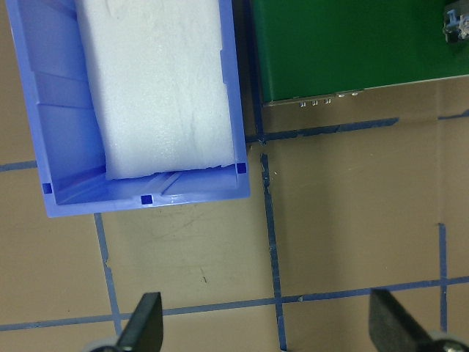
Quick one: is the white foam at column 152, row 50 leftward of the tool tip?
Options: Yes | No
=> Yes
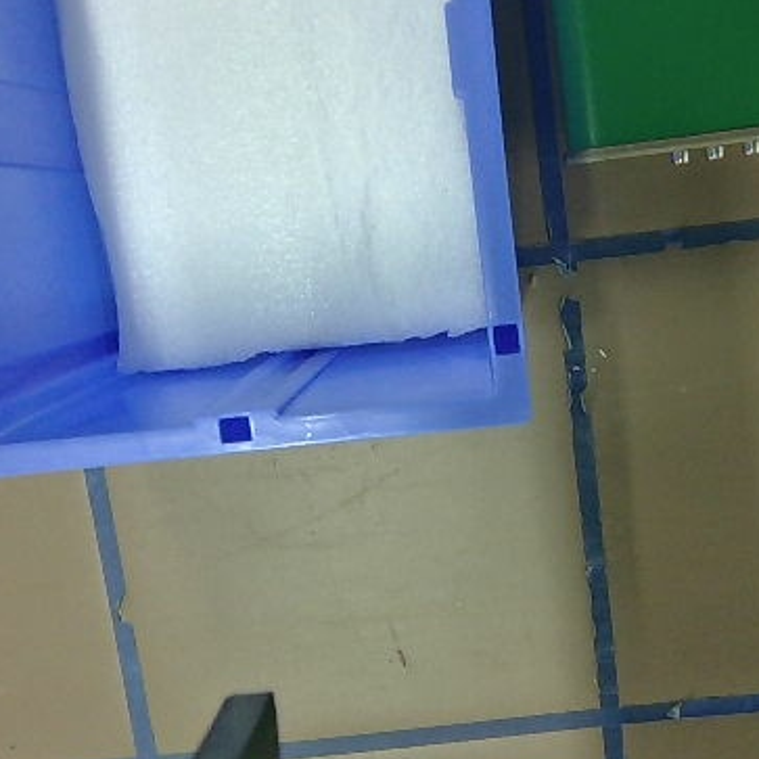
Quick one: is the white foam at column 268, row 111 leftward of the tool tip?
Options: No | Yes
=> Yes
